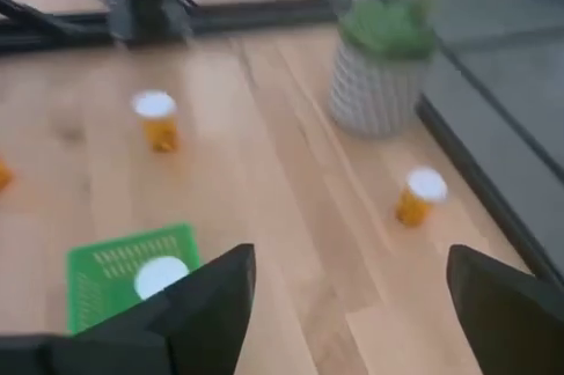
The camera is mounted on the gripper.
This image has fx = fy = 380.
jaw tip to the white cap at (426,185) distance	35 centimetres.
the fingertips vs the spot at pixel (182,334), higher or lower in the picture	Higher.
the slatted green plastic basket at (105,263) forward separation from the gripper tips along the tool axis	22 centimetres.
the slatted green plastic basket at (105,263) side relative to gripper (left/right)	Left.
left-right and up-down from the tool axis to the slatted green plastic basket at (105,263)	Left: 21 centimetres, down: 12 centimetres.
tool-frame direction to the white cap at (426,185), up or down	Down.
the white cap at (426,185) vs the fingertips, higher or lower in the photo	Higher.
